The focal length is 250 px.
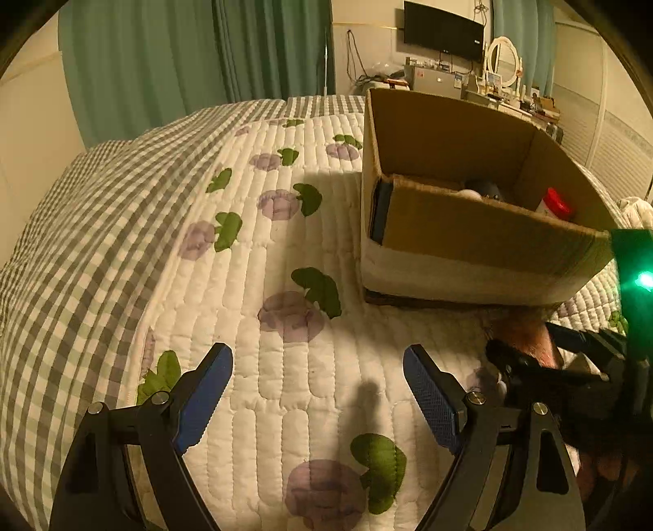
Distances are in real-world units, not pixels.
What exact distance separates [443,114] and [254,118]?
331mm

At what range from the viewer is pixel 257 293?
171 mm

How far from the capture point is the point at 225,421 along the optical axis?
0.120 m

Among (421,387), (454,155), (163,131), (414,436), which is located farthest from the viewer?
(163,131)

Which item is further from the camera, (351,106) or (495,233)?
(351,106)

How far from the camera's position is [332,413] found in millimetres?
124

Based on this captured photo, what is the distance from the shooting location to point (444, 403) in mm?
70

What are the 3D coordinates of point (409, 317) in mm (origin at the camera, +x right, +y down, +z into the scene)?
(67, 28, 171)

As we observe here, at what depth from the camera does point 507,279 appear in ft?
0.417

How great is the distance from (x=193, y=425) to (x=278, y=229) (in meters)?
0.171

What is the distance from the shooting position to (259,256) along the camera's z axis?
0.192m

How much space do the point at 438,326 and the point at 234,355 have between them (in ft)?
0.465

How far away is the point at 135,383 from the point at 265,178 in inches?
9.23

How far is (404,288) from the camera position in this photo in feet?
0.515

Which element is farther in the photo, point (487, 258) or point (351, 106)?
point (351, 106)

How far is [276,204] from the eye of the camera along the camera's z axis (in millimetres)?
231

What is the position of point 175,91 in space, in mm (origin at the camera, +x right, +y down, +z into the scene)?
(-780, -1037, 930)

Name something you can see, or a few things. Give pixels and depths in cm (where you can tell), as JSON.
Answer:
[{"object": "quilted bedspread", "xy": [261, 253], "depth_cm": 19.4}, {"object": "cardboard box", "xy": [482, 241], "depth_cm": 10.8}, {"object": "red-lidded jar", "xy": [557, 204]}]
